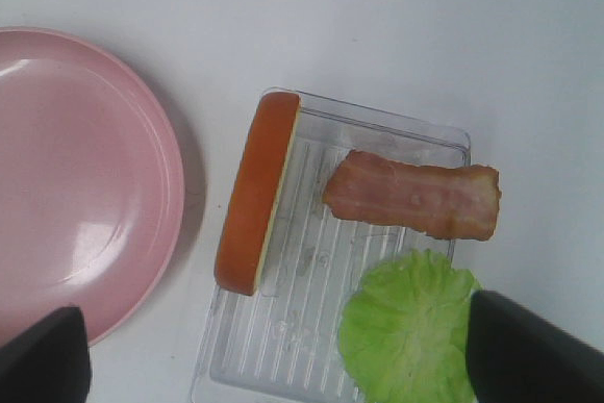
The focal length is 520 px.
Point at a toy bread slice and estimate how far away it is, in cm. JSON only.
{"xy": [255, 193], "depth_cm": 22.0}
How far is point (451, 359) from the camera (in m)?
0.278
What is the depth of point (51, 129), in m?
0.349
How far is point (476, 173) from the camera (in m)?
0.294
